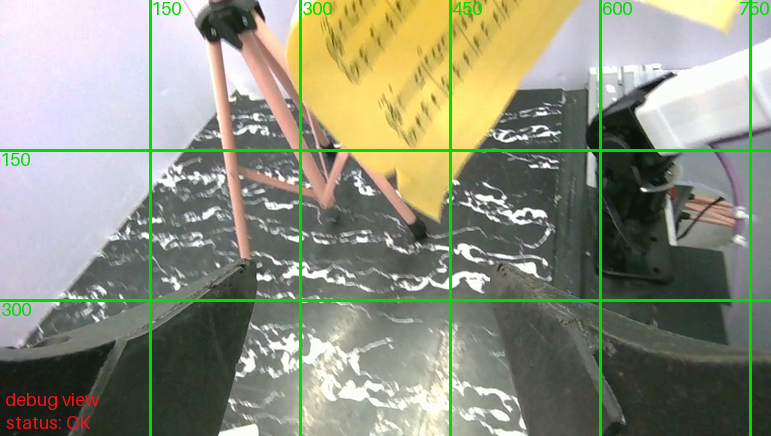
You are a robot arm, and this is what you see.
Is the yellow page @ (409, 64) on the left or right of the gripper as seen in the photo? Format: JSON {"estimate": "right"}
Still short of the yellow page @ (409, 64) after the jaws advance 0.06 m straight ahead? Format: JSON {"estimate": true}
